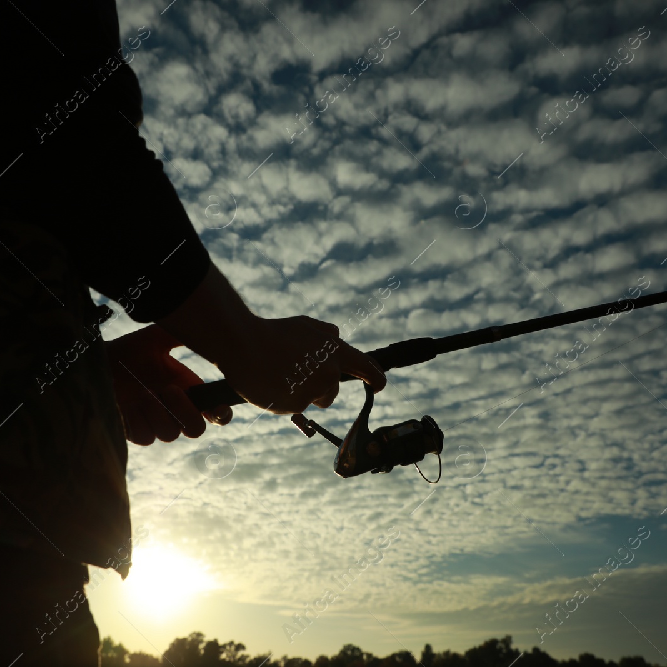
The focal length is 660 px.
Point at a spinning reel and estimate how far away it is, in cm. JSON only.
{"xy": [380, 442], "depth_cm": 56.3}
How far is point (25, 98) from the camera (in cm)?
27.2
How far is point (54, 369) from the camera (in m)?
0.277
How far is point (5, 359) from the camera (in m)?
0.263
